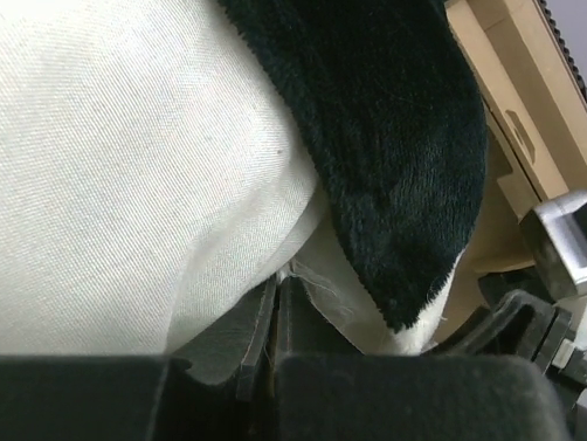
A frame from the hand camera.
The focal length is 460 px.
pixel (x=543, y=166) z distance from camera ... 31.9 cm
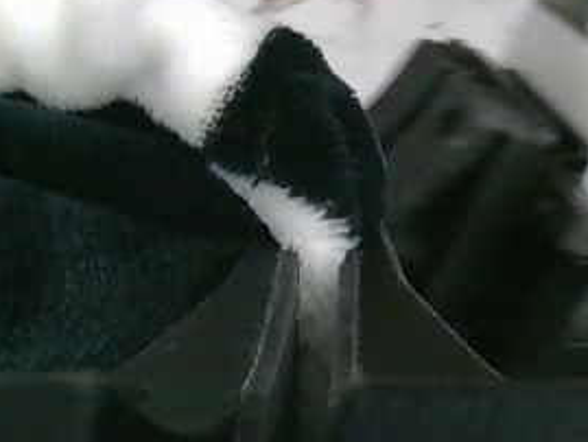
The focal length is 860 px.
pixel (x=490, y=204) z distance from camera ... 16.8 cm
